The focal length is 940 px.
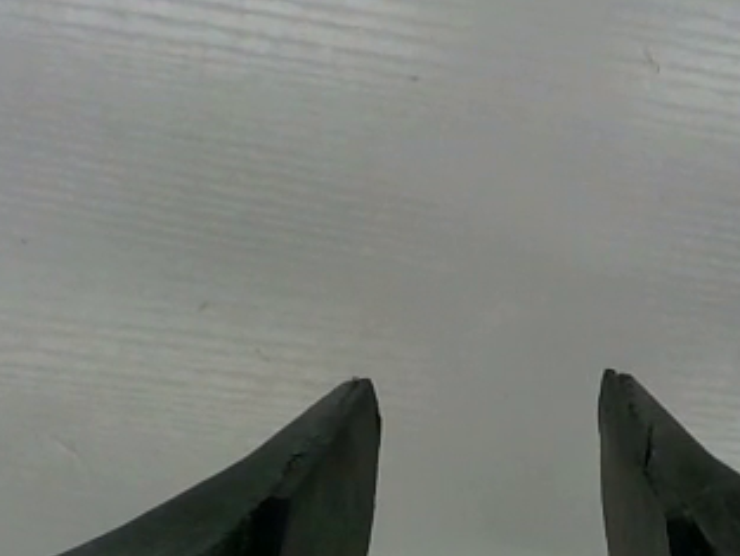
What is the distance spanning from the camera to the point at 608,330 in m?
0.237

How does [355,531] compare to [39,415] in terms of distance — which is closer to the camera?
[355,531]

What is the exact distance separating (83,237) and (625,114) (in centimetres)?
14.2

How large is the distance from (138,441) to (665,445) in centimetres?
18.5

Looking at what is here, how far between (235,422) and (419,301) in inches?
2.36

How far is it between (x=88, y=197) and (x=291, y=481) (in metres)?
0.169

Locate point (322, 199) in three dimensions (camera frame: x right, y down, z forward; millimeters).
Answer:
(-11, -20, 243)

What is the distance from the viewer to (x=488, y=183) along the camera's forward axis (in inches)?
9.26

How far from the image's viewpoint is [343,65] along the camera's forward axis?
9.29 inches

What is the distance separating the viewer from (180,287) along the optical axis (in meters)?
0.254

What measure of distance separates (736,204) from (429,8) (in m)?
0.091

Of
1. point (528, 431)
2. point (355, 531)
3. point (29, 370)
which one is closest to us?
point (355, 531)

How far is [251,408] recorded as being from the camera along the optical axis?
0.257m

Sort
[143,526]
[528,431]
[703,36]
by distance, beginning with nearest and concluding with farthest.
[143,526], [703,36], [528,431]

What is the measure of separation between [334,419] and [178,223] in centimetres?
13.8

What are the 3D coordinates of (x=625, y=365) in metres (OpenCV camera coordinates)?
(0.067, 0.023, 0.238)

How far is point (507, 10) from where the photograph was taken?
8.92 inches

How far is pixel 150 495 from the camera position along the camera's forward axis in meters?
0.266

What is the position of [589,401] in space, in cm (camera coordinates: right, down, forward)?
(5.8, 3.2, 24.1)

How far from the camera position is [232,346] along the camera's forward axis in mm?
254

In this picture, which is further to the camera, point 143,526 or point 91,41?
point 91,41

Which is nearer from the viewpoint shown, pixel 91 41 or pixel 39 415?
pixel 91 41

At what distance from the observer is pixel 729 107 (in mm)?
221
